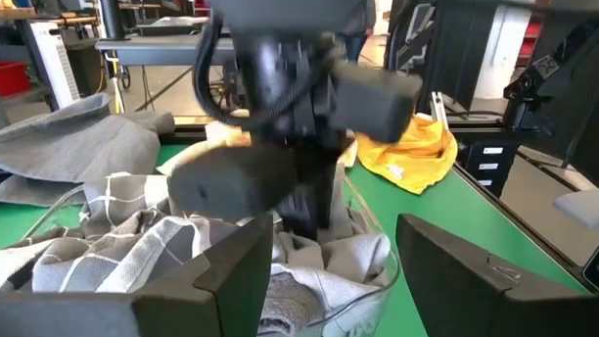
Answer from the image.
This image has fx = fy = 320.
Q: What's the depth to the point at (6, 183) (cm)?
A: 45
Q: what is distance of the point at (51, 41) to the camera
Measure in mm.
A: 2430
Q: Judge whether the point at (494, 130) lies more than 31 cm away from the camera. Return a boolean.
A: True
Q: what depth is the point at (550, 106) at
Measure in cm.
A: 70
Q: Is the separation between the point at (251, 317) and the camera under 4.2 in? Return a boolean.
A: True
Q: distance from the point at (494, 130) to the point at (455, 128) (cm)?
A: 9
